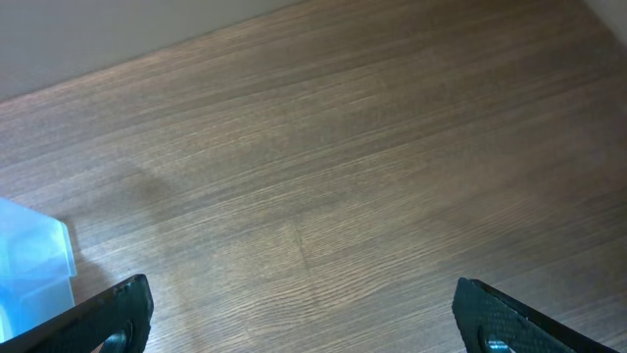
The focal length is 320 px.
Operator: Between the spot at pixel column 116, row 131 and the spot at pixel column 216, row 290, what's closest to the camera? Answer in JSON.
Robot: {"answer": "spot at pixel column 216, row 290"}
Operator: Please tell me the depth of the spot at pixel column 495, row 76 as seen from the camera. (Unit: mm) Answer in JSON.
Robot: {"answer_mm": 404}
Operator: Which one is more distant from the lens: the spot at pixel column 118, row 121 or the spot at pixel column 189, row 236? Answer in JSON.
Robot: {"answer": "spot at pixel column 118, row 121"}
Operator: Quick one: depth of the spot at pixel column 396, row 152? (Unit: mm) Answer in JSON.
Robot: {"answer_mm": 372}
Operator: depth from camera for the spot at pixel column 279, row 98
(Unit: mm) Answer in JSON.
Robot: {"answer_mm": 402}
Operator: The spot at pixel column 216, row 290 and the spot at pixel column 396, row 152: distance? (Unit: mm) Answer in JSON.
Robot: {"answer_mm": 249}
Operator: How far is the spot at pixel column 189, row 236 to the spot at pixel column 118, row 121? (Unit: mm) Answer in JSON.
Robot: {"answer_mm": 182}
